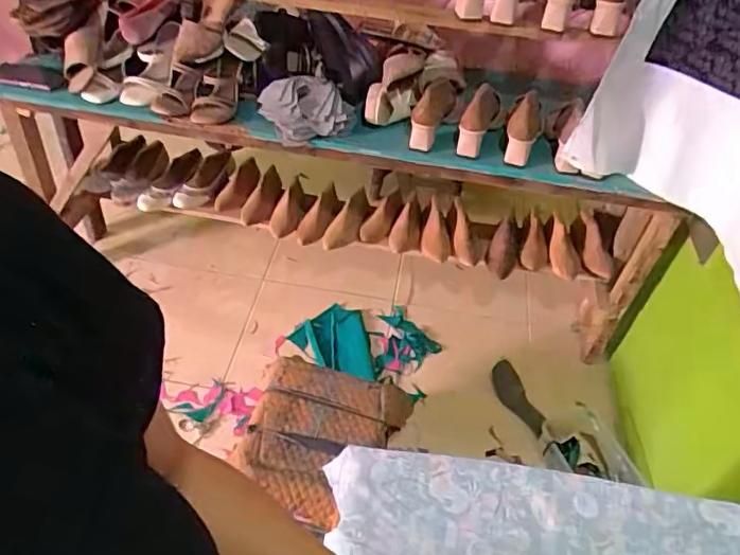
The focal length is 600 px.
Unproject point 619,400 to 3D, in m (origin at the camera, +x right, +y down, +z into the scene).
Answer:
(0.694, 0.343, 1.664)

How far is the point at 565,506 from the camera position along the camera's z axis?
644 mm

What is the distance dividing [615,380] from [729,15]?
37.71 inches

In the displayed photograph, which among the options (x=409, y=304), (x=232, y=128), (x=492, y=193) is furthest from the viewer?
(x=492, y=193)

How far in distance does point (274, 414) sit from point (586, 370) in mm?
955

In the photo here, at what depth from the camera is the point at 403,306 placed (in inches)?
72.74

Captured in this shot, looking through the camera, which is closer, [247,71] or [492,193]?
[247,71]

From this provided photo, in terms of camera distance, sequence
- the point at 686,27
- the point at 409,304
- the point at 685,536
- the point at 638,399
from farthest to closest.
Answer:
1. the point at 409,304
2. the point at 638,399
3. the point at 686,27
4. the point at 685,536

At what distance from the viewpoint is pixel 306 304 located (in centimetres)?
180.4

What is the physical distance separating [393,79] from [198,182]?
71.9 cm

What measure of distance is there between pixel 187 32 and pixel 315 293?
81.7 cm

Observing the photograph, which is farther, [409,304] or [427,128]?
[409,304]

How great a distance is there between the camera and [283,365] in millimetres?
1304

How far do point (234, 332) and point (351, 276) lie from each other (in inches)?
16.01

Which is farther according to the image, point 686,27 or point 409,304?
point 409,304

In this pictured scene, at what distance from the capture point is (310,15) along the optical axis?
1367 millimetres

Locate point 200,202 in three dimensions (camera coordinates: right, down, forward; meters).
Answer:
(-0.478, -0.211, 1.692)

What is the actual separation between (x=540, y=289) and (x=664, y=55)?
824 mm

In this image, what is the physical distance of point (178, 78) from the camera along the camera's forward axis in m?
1.34

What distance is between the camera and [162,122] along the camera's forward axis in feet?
4.43

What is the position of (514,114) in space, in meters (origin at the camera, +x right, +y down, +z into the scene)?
(0.322, -0.363, 1.334)

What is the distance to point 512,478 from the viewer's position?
0.66 m

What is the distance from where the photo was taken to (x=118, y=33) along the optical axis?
140.6cm
